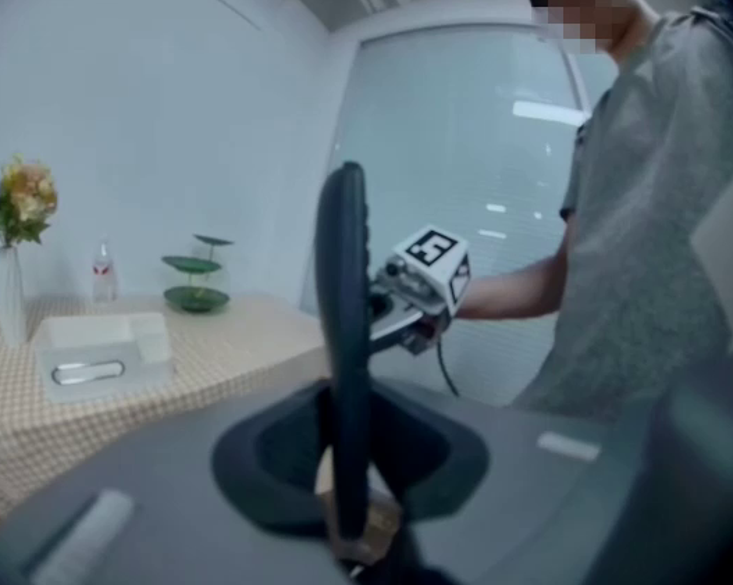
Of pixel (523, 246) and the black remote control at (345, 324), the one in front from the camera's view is the black remote control at (345, 324).
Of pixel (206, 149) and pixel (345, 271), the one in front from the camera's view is pixel (345, 271).
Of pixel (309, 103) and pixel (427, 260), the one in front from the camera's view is pixel (427, 260).
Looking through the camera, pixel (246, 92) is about 61.2 centimetres away.
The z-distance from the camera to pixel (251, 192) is 83.5 centimetres.
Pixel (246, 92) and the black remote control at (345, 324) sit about 118.0 centimetres from each other.
